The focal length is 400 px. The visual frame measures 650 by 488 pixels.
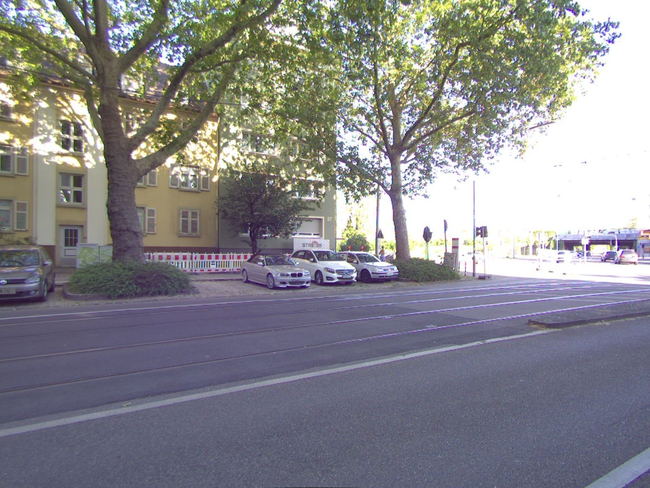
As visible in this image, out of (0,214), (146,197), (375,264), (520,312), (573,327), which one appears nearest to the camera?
(573,327)

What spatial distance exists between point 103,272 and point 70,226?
43.0 feet

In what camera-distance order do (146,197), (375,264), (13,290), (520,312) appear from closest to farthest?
(520,312)
(13,290)
(375,264)
(146,197)

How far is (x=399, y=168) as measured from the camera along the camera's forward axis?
26778 mm

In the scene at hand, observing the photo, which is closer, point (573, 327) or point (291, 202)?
point (573, 327)

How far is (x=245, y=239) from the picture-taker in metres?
26.3

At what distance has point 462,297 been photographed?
11874 millimetres

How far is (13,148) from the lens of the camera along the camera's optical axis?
21.5 metres

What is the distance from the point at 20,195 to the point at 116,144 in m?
12.4

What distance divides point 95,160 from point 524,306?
23.8 meters

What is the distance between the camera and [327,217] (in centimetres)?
3259

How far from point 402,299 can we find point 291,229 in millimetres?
16387

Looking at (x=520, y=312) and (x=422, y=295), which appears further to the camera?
(x=422, y=295)

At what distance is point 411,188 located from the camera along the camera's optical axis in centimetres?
2645

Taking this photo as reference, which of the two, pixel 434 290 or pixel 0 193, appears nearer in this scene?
pixel 434 290

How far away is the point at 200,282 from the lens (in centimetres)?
1650

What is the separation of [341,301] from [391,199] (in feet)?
43.7

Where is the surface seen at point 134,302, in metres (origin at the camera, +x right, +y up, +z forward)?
(-4.94, -1.46, 10.27)

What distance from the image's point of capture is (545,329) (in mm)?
7290

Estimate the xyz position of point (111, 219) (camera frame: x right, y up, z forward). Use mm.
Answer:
(-7454, 818, 13831)

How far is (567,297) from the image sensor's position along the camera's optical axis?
11.9 metres

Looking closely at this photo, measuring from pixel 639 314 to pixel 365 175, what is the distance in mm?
14316

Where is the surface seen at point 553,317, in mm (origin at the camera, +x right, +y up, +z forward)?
(4428, -1364, 7844)
